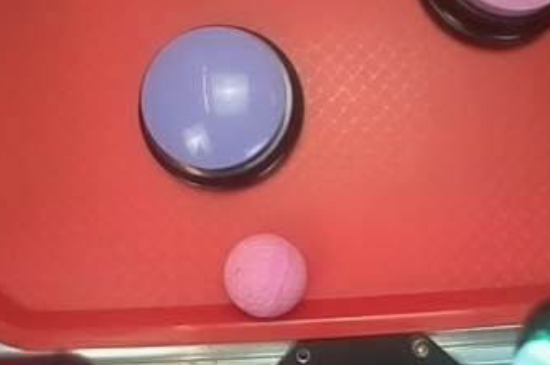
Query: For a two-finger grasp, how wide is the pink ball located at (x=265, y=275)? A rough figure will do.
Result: 4 centimeters
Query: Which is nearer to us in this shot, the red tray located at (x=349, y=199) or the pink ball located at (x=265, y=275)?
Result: the pink ball
